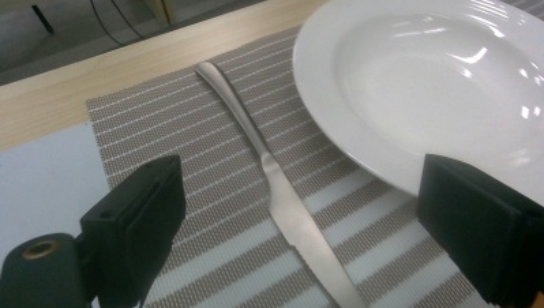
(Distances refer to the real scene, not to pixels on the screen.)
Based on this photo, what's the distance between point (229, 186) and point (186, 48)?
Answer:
Estimated: 17.0 centimeters.
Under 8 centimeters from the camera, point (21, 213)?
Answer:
No
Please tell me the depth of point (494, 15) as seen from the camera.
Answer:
The depth is 24.0 centimeters.
